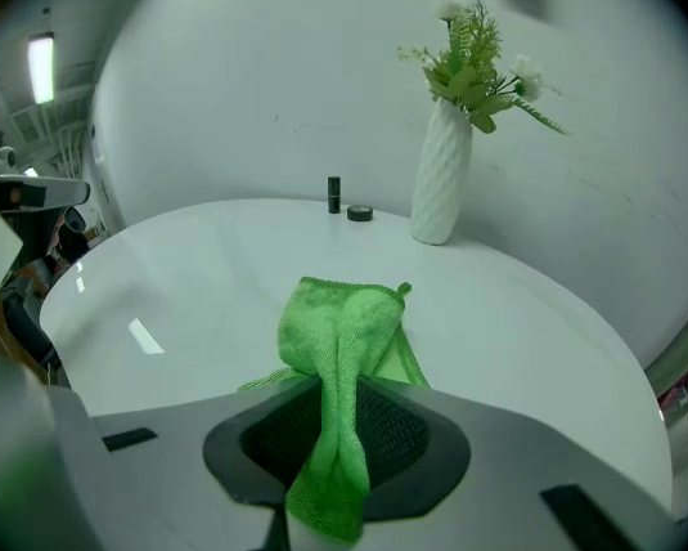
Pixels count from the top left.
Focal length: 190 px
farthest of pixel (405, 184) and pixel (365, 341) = pixel (405, 184)
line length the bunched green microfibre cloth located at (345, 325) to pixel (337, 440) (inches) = 2.8
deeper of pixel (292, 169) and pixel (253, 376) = pixel (292, 169)
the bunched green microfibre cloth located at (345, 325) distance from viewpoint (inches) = 4.9
